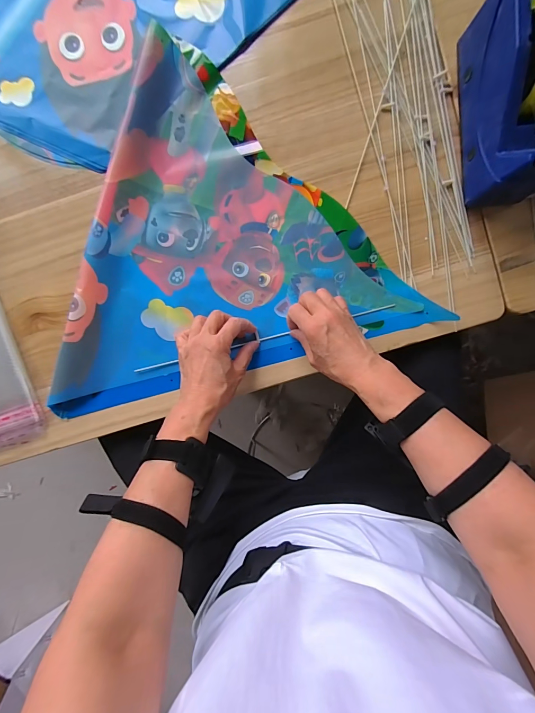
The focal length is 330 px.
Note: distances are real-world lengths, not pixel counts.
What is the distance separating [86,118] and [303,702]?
61.7cm

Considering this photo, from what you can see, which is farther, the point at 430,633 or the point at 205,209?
the point at 205,209

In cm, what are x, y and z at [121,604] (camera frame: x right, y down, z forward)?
(-10.7, 18.2, 23.9)

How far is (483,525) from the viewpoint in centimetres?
26.5

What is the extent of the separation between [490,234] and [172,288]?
0.425 metres

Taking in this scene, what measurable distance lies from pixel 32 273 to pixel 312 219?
1.264ft

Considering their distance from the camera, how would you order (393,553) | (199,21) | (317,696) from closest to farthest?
(317,696), (393,553), (199,21)

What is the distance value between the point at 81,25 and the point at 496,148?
1.710 feet

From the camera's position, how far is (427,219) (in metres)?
0.422

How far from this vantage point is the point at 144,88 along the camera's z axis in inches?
15.96

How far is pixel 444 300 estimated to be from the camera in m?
0.428

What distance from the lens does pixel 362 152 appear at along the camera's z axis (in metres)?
0.420

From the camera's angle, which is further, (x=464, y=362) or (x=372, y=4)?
(x=464, y=362)

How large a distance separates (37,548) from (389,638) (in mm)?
1274

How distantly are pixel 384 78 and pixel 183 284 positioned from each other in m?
0.366

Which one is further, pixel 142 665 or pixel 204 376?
pixel 204 376

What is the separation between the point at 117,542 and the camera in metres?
0.262

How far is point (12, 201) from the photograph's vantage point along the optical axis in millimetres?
438

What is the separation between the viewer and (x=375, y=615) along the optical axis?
24.3 centimetres

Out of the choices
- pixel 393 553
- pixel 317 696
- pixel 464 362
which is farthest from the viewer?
pixel 464 362

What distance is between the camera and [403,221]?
1.387 feet

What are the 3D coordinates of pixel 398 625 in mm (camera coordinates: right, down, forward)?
(94, 193, 234)

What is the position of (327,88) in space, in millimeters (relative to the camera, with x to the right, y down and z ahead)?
(77, -344, 418)
